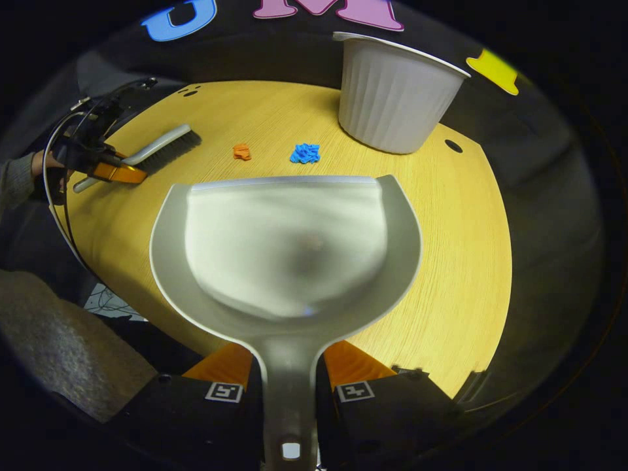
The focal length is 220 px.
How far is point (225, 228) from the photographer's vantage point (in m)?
0.17

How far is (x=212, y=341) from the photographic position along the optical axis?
194 millimetres

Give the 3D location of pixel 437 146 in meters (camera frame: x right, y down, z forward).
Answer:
(0.310, -0.244, 0.402)

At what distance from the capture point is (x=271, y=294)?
15.8cm

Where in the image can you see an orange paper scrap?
(242,152)

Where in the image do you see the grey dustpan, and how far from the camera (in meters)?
(286, 248), 0.173 meters

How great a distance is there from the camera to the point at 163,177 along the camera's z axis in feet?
0.96

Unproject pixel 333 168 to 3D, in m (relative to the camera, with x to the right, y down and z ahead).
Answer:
(0.034, -0.123, 0.325)

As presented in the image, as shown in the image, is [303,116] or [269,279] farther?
[303,116]

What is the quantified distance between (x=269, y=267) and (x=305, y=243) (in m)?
0.04

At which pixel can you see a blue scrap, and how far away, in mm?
(305, 154), 315 mm

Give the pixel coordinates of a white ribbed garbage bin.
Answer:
(391, 91)

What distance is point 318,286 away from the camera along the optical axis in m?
0.16

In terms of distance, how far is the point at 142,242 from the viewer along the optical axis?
237 millimetres

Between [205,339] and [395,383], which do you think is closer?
[395,383]

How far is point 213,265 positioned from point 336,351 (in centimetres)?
12.4

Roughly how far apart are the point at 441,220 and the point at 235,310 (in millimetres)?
326

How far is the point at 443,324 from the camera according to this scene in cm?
22.3

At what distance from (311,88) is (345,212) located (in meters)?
0.56

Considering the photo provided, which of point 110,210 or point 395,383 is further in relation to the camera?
point 110,210

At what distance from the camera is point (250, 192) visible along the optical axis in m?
0.18
